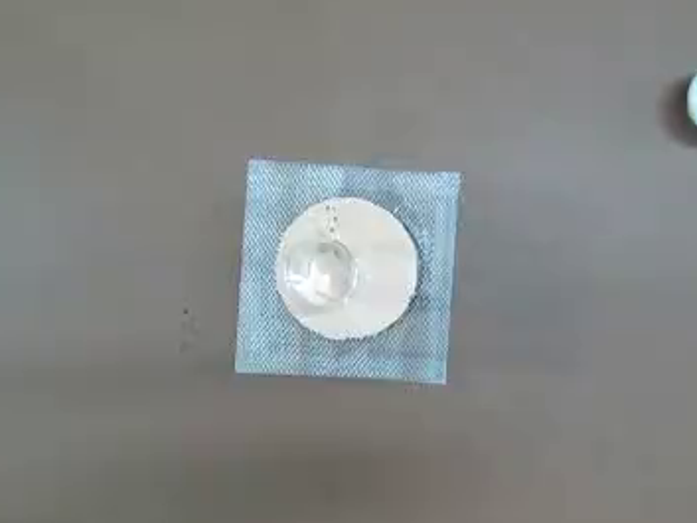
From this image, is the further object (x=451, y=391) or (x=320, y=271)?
(x=451, y=391)

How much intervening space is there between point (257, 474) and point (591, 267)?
0.986 feet

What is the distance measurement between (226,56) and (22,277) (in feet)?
0.75

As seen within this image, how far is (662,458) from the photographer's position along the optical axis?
54.9 cm

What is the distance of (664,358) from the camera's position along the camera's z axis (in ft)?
1.80

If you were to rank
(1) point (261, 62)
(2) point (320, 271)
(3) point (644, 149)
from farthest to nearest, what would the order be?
1. (1) point (261, 62)
2. (3) point (644, 149)
3. (2) point (320, 271)

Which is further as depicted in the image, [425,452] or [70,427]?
[70,427]

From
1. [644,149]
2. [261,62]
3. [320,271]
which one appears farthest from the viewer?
[261,62]

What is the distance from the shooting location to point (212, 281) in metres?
0.60

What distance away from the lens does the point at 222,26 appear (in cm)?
59.6

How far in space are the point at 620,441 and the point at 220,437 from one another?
0.31 m

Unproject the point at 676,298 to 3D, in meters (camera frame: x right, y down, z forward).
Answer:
(0.245, 0.027, 0.549)

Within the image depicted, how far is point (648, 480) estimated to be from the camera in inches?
21.66

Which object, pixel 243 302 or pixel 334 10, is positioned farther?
pixel 334 10

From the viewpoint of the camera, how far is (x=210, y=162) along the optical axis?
1.958 ft

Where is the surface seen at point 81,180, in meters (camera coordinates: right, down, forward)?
(-0.199, -0.059, 0.610)

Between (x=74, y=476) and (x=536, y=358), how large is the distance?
0.37 meters

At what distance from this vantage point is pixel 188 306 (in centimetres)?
59.9

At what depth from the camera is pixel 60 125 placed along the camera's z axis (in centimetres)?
61.2

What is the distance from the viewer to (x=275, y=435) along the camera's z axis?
1.934 feet

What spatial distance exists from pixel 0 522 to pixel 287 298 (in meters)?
0.35

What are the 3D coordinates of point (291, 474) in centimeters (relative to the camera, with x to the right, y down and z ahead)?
(-4.4, 16.5, 58.8)

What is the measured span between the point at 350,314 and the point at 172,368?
210 millimetres
